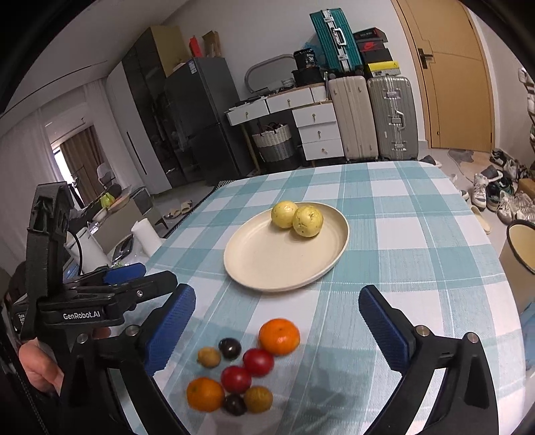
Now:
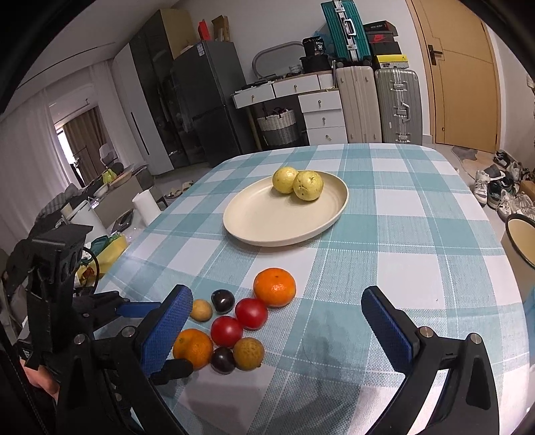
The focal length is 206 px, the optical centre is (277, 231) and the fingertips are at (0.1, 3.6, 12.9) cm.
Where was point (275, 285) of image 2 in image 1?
[280, 337]
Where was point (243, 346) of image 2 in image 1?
[253, 394]
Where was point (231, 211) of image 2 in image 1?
[231, 250]
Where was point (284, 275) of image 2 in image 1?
[288, 326]
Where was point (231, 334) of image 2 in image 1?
[241, 382]
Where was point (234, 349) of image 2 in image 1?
[244, 396]
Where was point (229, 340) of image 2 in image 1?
[239, 388]
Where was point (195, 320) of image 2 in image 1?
[205, 366]
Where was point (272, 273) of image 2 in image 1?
[275, 326]
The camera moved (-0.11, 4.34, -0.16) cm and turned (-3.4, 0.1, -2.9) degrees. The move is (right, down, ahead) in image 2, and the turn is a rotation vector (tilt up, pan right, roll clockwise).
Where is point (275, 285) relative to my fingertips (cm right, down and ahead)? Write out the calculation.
In image 1: (280, 337)
Lens distortion: too large to triangulate
Depth by eye ≈ 19.8 cm
Right of the camera = (x − centre x) × depth / focal length = (275 − 277) × 19.8 / 206 = -0.2 cm
Down from the camera = (y − centre y) × depth / focal length = (285 − 231) × 19.8 / 206 = 5.2 cm
Offset = (right, down, depth) − fingertips = (-0.2, 5.2, 19.8) − (0.1, 3.6, 12.9) = (-0.3, 1.6, 6.9) cm
If I closed now, would that point be between the fingertips? no
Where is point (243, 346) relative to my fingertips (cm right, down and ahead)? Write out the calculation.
In image 1: (253, 394)
Lens distortion: too large to triangulate
Depth by eye ≈ 15.6 cm
Right of the camera ≈ -2.9 cm
Down from the camera ≈ 9.9 cm
Offset = (right, down, depth) − fingertips = (-2.9, 9.9, 15.6) − (0.1, 3.6, 12.9) = (-3.0, 6.3, 2.7) cm
If I closed now, would that point be between the fingertips? no
